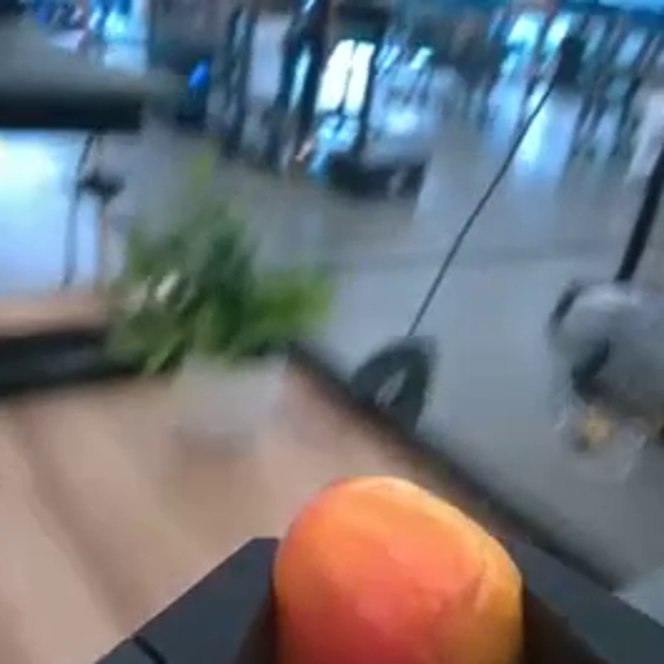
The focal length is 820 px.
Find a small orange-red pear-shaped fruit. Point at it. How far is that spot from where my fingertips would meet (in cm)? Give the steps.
Where the fingertips would meet: at (402, 571), depth ≈ 10.9 cm
Small orange-red pear-shaped fruit: at (397, 585), depth ≈ 8.5 cm
Forward = object depth - fingertip depth = 8.5 - 10.9 = -2.4 cm
Right of the fingertips ≈ -0.3 cm
Down from the fingertips ≈ -0.3 cm
Straight-line distance = √(forward² + right² + down²) = √((-2.4)² + (-0.3)² + (-0.3)²) = 2.4 cm
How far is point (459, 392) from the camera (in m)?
2.729
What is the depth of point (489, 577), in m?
0.088
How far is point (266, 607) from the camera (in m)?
0.086
